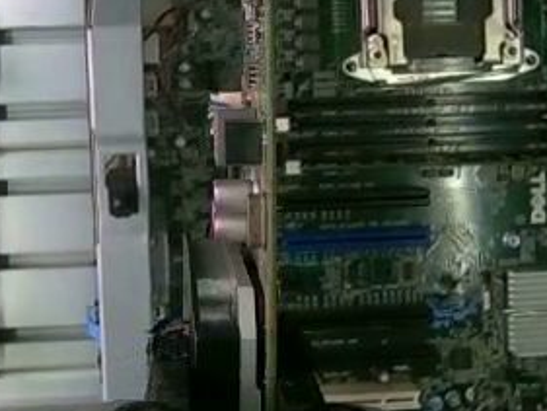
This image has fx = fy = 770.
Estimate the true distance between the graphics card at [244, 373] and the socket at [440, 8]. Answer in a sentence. Going straight from the graphics card at [244, 373] to the socket at [440, 8] covers 29.9 cm.
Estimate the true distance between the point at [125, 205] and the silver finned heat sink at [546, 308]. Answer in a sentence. Going straight from the point at [125, 205] to the silver finned heat sink at [546, 308] covers 26.5 cm.
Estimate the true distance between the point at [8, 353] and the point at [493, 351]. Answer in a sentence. Going straight from the point at [8, 353] to the point at [493, 351] covers 25.6 cm.
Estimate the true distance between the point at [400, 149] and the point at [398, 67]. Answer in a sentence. Going straight from the point at [400, 149] to the point at [398, 67] covers 4.2 cm.
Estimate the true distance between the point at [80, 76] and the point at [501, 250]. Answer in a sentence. Going straight from the point at [80, 76] to the point at [501, 250] covers 23.7 cm.
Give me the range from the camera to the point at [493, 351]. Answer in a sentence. The z-distance from the camera to the point at [493, 351] is 42.2 cm.
